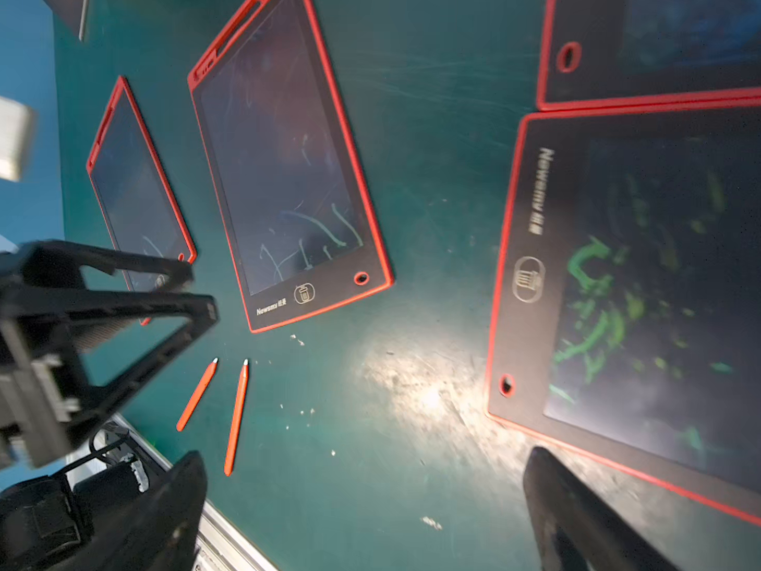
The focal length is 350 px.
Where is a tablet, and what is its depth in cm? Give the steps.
Pixel: (310, 261)
Edge pixels: (237, 12), (323, 311)
Span in pixels = sqrt((323 - 237)**2 + (311 - 12)**2) = 311 px
True span ~ 22.6 cm
Depth = focal length * true span / span in pixels = 350 * 22.6 / 311 = 25.4 cm
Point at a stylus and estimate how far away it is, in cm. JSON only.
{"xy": [243, 378], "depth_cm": 30.8}
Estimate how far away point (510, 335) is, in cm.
18.0
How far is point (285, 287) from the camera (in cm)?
27.0
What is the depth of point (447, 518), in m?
0.210
